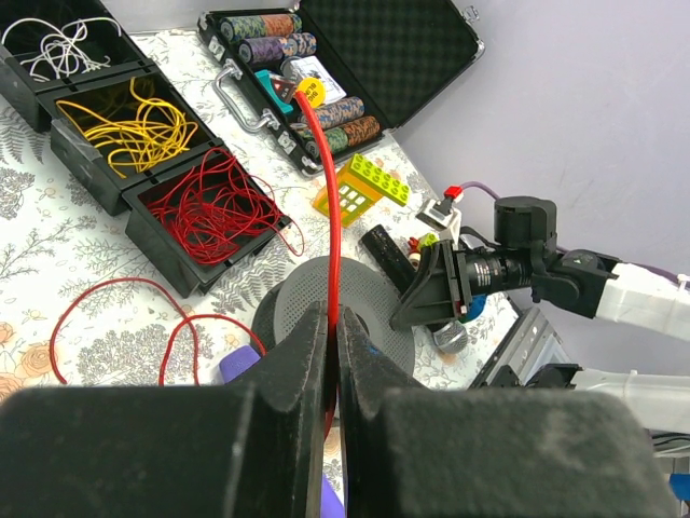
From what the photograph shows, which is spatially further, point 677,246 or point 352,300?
point 677,246

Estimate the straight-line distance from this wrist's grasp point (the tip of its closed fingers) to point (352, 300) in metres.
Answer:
0.373

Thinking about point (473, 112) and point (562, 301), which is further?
point (473, 112)

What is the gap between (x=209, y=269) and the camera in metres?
0.423

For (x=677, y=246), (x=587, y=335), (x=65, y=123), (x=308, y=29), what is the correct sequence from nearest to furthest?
1. (x=65, y=123)
2. (x=677, y=246)
3. (x=308, y=29)
4. (x=587, y=335)

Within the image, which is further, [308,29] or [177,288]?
[308,29]

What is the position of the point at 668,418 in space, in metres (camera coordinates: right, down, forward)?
(0.368, 0.172, 0.462)

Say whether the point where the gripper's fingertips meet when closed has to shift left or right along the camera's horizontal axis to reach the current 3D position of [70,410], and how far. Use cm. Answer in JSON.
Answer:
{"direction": "left", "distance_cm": 1.9}

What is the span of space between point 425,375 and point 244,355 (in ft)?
0.990

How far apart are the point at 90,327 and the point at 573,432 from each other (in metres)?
0.463

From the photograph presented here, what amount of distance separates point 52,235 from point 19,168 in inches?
3.22

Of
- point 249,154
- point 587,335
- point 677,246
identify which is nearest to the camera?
point 249,154

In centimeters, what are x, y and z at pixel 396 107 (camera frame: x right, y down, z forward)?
(10.8, -28.0, 76.1)

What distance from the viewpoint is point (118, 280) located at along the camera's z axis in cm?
44.3

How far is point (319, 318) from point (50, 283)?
1.292 feet

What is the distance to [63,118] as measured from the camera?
0.401 metres

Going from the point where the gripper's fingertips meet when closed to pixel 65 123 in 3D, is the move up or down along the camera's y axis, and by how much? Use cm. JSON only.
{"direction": "up", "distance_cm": 15.1}

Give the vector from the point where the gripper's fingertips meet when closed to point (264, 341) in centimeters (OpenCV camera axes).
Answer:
(-8.0, 7.1, 32.9)

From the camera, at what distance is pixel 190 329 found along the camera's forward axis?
18.30 inches

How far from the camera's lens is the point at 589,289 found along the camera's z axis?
479mm

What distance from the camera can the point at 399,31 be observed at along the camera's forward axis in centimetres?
71.2

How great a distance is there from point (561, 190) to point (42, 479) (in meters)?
0.835

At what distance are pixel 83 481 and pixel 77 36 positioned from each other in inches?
24.20

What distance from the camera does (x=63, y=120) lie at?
40.0cm

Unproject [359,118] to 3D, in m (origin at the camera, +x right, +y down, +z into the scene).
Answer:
(0.041, -0.257, 0.750)

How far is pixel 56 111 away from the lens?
40.0 centimetres

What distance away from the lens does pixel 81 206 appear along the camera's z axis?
45.5cm
